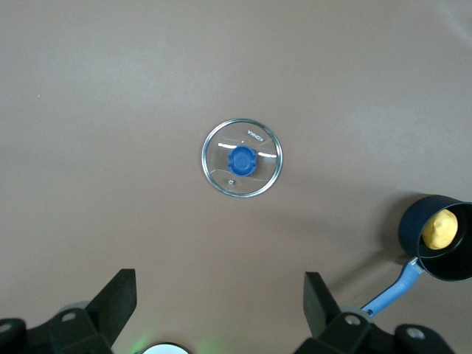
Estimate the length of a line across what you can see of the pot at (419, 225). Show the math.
Physical size ≈ 17.3 cm
Edges: (435, 195), (435, 276)
Apparent size = 276 - 195 = 81 px
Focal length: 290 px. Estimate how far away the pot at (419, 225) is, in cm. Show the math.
Distance = focal length × physical size / apparent size = 290 × 17.3 / 81 = 61.9 cm
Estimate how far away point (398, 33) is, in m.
0.58
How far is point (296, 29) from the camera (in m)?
0.57
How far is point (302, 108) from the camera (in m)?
0.60
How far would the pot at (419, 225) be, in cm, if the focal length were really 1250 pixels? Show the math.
Distance = focal length × physical size / apparent size = 1250 × 17.3 / 81 = 267.0 cm
